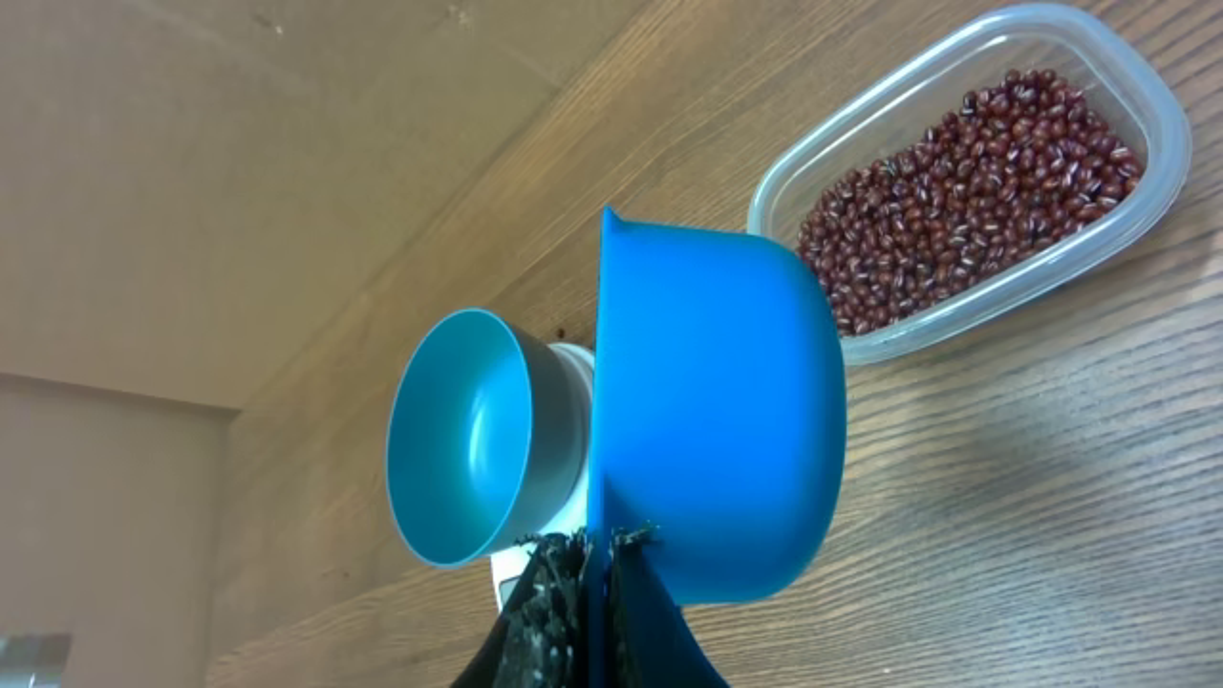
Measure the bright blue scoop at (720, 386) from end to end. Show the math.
True span ≈ 6.7 cm
Edges: (711, 600), (728, 234)
Span in pixels = √((728 − 711)² + (600 − 234)²) = 366 px
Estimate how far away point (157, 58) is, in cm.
48.7
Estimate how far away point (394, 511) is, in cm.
43.0
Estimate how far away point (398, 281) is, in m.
0.724
